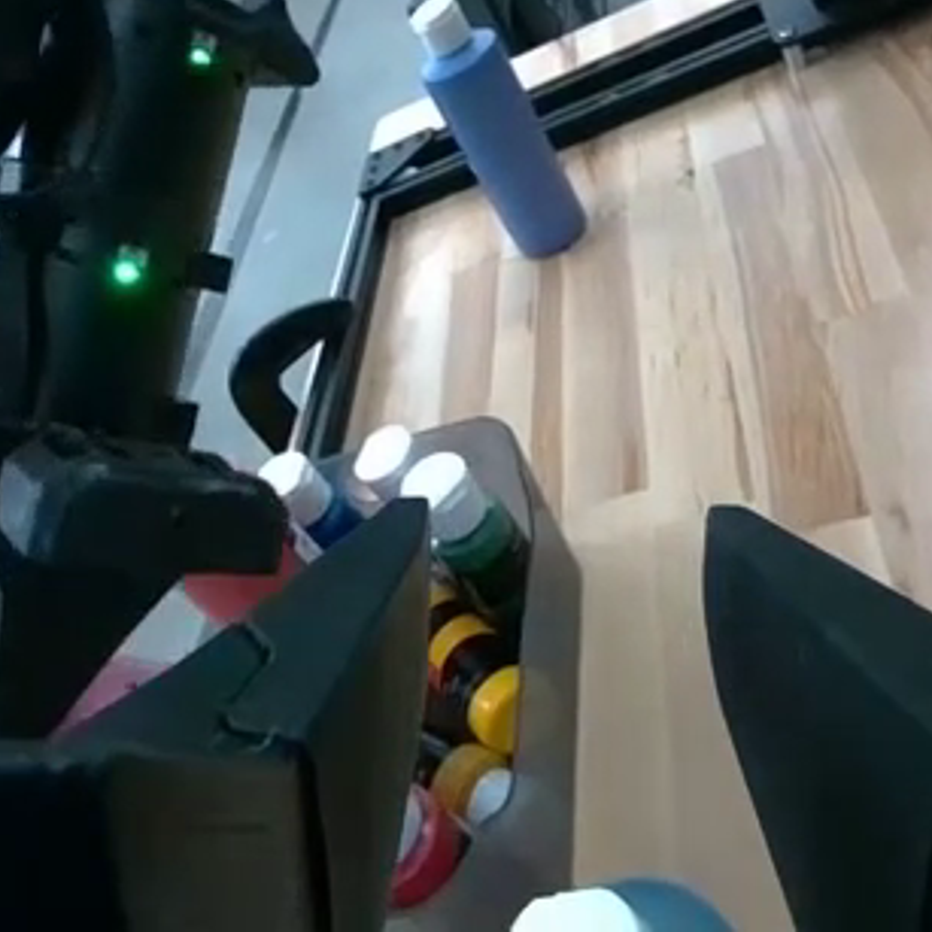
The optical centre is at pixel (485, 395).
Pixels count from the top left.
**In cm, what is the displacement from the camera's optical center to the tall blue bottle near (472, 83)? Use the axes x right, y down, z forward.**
(-0.6, -17.4, 55.1)

